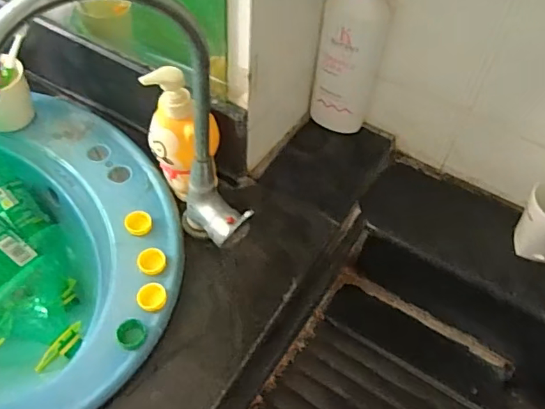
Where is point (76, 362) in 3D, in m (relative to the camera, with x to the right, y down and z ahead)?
(-0.202, 0.163, 0.514)

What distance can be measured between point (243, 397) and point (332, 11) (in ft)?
1.591

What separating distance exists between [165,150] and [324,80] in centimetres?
26.8

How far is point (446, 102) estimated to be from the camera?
27.43 inches

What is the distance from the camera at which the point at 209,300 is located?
57.8 centimetres

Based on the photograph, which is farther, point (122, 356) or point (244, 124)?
point (244, 124)

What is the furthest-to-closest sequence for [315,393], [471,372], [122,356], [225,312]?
1. [471,372]
2. [315,393]
3. [225,312]
4. [122,356]

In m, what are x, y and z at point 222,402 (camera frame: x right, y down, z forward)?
(-0.051, 0.205, 0.512)

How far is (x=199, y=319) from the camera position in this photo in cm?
56.5

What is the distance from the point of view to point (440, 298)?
0.812m

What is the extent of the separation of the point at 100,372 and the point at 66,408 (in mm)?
44

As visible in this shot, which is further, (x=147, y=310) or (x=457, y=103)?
(x=457, y=103)

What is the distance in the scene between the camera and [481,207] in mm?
744

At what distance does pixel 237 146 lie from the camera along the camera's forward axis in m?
0.628

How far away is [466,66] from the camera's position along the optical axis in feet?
2.124

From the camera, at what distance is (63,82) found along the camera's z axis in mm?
776

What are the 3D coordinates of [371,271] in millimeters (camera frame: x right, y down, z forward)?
(171, 115, 855)

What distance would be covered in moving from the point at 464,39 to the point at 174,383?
53.4 centimetres

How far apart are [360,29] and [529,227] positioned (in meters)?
0.345

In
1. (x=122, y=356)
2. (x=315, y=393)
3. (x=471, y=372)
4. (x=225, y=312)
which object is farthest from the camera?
(x=471, y=372)

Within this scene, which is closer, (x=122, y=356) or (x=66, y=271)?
(x=122, y=356)

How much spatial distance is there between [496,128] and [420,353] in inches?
14.51

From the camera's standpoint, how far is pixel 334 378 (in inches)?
27.06
